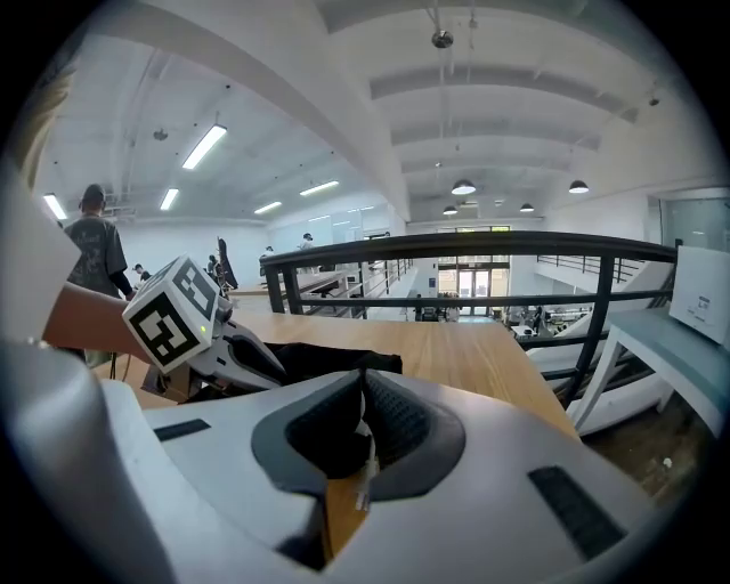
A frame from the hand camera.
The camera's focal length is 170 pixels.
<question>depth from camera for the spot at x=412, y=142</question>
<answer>Maybe 326.8 centimetres.</answer>
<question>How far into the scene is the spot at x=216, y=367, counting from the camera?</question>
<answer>Looks like 12.9 centimetres.</answer>
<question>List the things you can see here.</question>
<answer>There is a gripper, a second gripper with a black-and-white marker cube, a wooden table, a black cloth, a dark railing, a white box on a side table, ceiling lights and several people.</answer>
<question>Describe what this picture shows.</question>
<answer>A wide-angle view from a gripper over a wooden table shows another gripper with a marker cube, a black cloth, and a dark railing overlooking a large white room with people in the background.</answer>
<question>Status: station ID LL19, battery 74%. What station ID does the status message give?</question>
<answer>The station ID is LL19.</answer>
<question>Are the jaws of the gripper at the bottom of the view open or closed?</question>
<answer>Closed or nearly closed.</answer>
